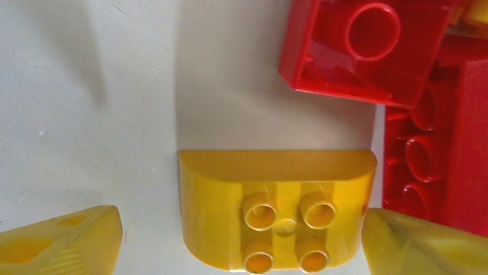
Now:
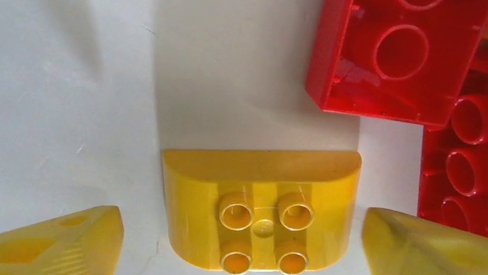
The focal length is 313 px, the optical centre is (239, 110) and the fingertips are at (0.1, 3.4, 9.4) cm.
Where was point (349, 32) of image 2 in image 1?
[323, 12]
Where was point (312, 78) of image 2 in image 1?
[285, 58]
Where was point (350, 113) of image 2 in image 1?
[322, 93]
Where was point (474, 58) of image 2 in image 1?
[442, 39]
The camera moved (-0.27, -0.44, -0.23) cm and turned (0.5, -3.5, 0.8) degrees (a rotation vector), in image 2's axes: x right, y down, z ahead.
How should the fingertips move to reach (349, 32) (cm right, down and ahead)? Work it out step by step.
Match in image 1: (323, 12)
Lens distortion: small
Corrected for the turn = (323, 12) rotated by (-0.5, 3.5, -0.8) degrees = (342, 12)
Disparity in y = 12 - 32 = -20 px
Pixels from centre = 12 - 110 = -98 px
Depth = (focal length · move down - pixels from centre · move ahead) / disparity = (313 · (-0.44) - (-98) · (-0.23)) / (-20) = (-137.72 - 22.54) / (-20) = -160.26 / (-20) = 8.0 cm
Right of the camera = (x - centre x) · depth / focal length = (349 - 239) · 8.0 / 313 = 2.8 cm
Down from the camera = (y - centre y) · depth / focal length = (32 - 110) · 8.0 / 313 = -2.0 cm
Offset = (right, down, depth) - fingertips = (2.8, -2.0, 8.0) - (0.1, 3.4, 9.4) = (2.7, -5.4, -1.4) cm
Between the fingers? no
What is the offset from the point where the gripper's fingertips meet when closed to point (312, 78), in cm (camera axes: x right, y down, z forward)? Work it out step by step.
Match in image 1: (285, 58)
Lens distortion: small
Corrected for the turn = (285, 58) rotated by (-0.5, 3.5, -0.8) degrees = (304, 59)
Disparity in y = 59 - 78 = -19 px
Pixels from centre = 59 - 110 = -51 px
Depth = (focal length · move down - pixels from centre · move ahead) / disparity = (313 · (-0.44) - (-51) · (-0.23)) / (-19) = (-137.72 - 11.73) / (-19) = -149.45 / (-19) = 7.9 cm
Right of the camera = (x - centre x) · depth / focal length = (312 - 239) · 7.9 / 313 = 1.8 cm
Down from the camera = (y - centre y) · depth / focal length = (78 - 110) · 7.9 / 313 = -0.8 cm
Offset = (right, down, depth) - fingertips = (1.8, -0.8, 7.9) - (0.1, 3.4, 9.4) = (1.7, -4.2, -1.5) cm
Between the fingers? no
